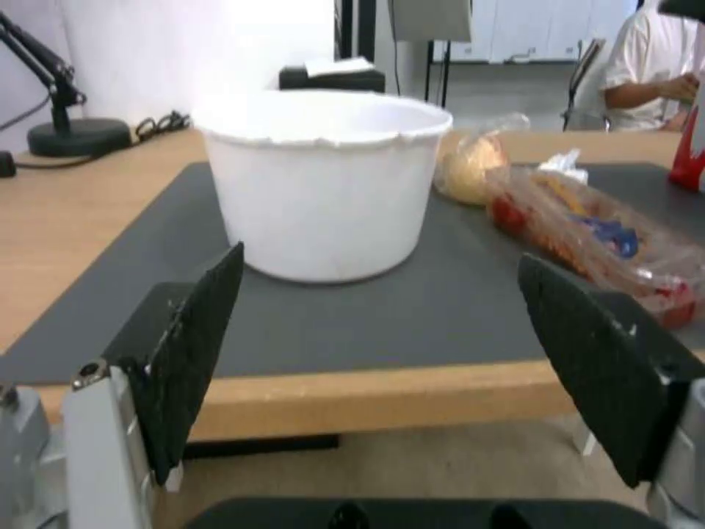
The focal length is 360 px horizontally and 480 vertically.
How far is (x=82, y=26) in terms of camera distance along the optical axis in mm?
737

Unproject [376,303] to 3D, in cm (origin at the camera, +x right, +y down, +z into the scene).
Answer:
(1.8, 2.2, 28.0)

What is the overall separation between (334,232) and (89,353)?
0.176m

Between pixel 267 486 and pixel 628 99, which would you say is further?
pixel 628 99

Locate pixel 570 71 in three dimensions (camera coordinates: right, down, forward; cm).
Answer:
(183.8, -122.7, 296.4)

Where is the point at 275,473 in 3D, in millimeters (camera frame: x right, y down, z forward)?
(-236, 472, 1068)

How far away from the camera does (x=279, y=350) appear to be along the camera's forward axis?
23.6 centimetres

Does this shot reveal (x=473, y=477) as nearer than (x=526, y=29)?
Yes

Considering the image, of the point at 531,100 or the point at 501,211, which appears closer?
the point at 501,211

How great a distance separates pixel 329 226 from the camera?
270 millimetres

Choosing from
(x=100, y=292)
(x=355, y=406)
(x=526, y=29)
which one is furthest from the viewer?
(x=526, y=29)

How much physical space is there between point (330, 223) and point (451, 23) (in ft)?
5.665

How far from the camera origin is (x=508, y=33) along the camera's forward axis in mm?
2726

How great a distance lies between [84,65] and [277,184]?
0.783 metres

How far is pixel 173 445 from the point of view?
8.4 centimetres

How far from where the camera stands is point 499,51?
108.31 inches

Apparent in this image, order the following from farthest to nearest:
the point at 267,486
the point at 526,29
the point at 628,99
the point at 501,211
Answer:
1. the point at 526,29
2. the point at 628,99
3. the point at 267,486
4. the point at 501,211

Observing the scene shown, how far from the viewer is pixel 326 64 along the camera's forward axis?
71.2cm

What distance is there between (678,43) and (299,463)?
2.246m

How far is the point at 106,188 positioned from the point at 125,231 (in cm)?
14.7

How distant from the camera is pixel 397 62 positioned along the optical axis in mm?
2791

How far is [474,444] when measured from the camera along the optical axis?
115.6 centimetres

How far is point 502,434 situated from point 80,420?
1322mm
